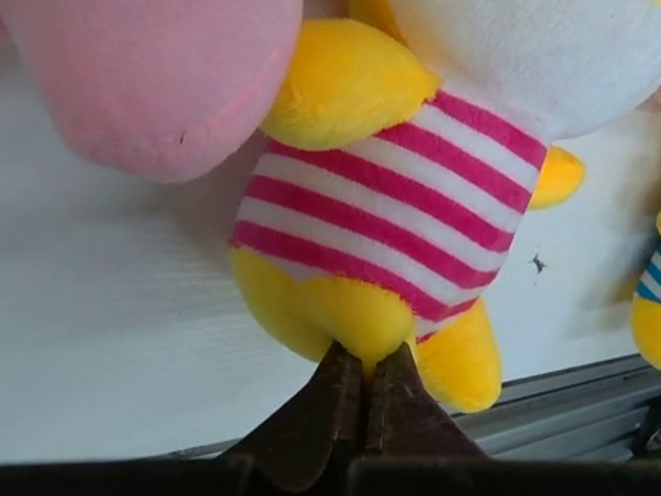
### Am I right that point x=452, y=270 is closer to the camera than point x=345, y=398, or not?
no

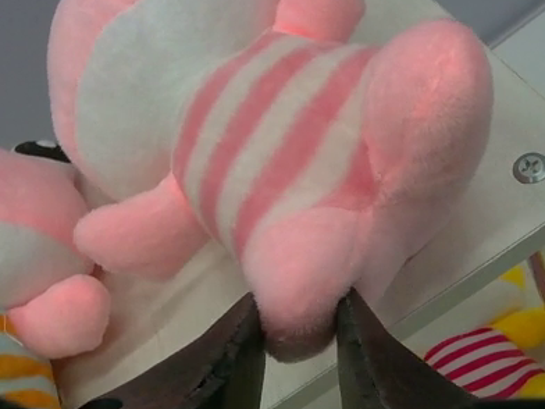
### Am I right that point x=39, y=326 is closer to the camera than point x=345, y=152, or not?
no

